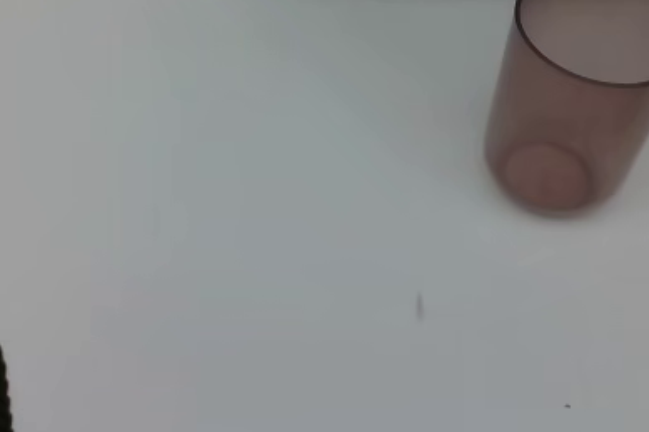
If the robot's rightward approach in the camera view was meant to end in line with the mauve cup, which error did it make, overshot or stopped short?

stopped short

Suppose two grippers wait at opposite side edges of the image. Which one, left or right, has the shorter reach to the mauve cup?

right

